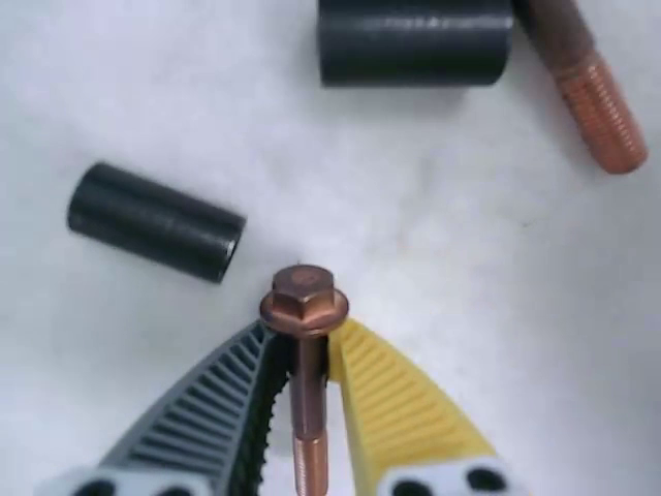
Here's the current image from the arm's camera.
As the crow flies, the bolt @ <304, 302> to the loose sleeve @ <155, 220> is 3.7 centimeters.
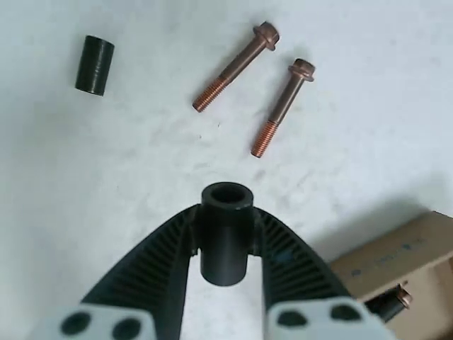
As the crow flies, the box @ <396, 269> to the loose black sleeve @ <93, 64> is 25.4 centimeters.
